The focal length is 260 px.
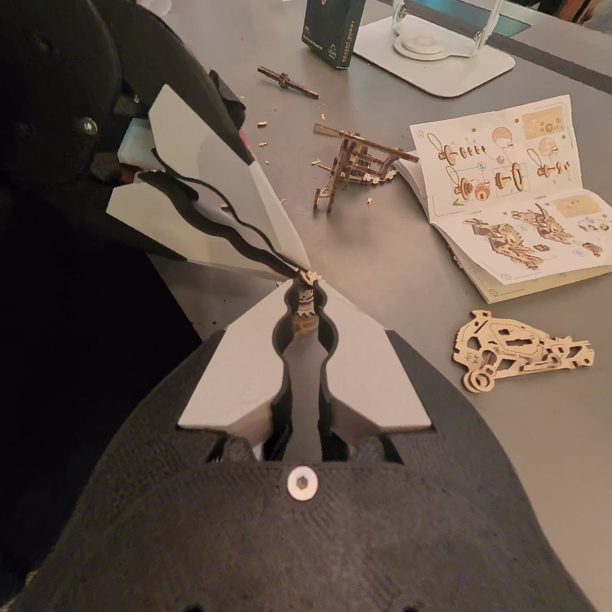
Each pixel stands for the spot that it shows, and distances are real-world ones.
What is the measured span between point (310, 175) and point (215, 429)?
10.18 inches

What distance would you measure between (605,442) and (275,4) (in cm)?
73.9

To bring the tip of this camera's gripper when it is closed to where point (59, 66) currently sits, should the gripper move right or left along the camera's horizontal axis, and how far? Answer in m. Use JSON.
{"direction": "left", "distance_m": 0.089}

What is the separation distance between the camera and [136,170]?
0.133 meters

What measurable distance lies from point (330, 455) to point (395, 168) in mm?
270

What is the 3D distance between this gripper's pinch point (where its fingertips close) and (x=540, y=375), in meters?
0.170

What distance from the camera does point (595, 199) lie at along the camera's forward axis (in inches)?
9.44

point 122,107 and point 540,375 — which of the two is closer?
point 122,107

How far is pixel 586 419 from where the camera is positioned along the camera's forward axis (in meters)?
0.161

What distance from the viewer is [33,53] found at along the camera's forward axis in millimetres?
90

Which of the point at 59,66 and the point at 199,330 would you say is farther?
the point at 199,330

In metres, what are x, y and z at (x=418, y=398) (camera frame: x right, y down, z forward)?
(0.031, 0.025, 0.071)

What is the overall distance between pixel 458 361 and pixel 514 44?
53.8 centimetres

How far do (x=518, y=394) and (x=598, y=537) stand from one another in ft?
0.241

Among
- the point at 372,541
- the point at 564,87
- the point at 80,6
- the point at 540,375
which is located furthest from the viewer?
the point at 564,87

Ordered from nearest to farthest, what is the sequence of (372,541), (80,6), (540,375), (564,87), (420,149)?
(372,541), (80,6), (540,375), (420,149), (564,87)

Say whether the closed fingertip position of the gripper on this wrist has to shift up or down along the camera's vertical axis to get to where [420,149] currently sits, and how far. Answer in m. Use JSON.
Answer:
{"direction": "up", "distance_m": 0.123}

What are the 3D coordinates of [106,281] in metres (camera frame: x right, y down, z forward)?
(-0.165, -0.020, 0.213)

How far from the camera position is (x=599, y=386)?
6.67 inches

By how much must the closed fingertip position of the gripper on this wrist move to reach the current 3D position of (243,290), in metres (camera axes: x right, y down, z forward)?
(-0.050, 0.003, 0.049)

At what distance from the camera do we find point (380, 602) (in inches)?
1.45

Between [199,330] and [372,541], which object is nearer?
[372,541]

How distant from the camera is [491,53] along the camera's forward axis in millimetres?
373

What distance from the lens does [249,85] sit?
0.340m

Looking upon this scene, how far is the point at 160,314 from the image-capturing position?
0.202 m

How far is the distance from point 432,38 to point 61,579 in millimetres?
594

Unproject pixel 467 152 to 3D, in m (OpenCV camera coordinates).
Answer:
(0.147, -0.139, 0.234)
